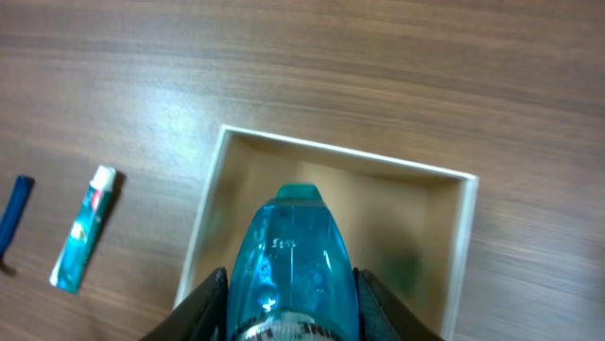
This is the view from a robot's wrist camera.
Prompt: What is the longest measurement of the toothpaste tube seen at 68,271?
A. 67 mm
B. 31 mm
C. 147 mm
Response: C

